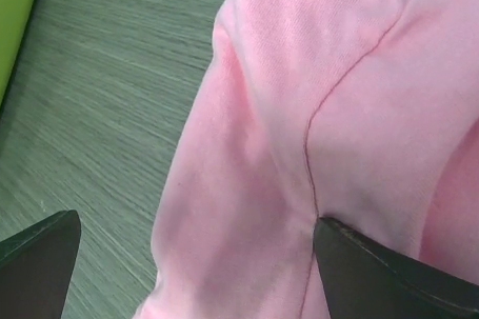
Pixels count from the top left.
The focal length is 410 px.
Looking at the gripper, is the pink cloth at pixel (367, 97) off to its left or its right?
right
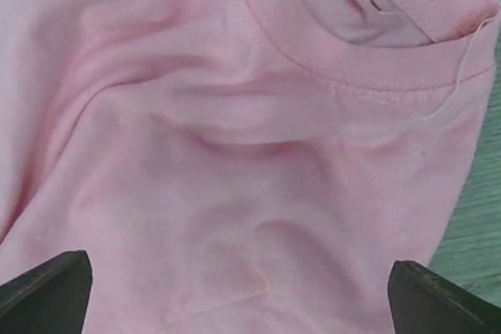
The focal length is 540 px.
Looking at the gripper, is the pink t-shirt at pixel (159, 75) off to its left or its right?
left
